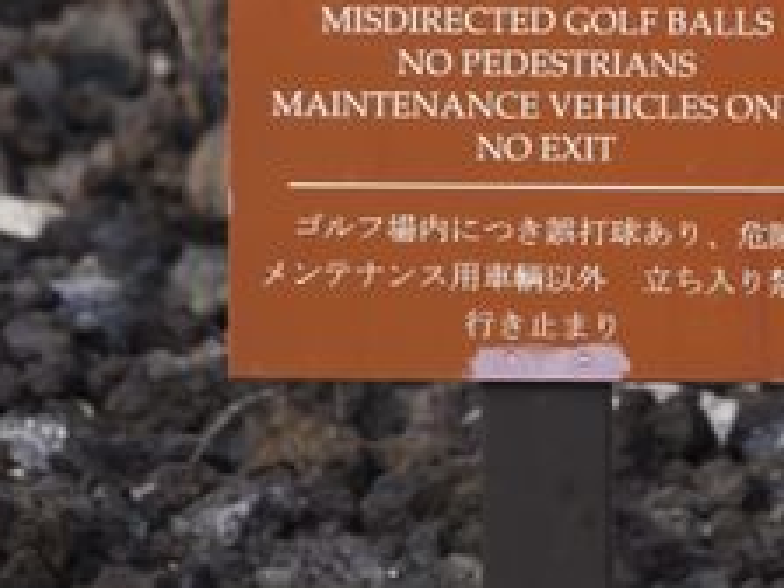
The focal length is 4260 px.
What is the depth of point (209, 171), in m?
7.924
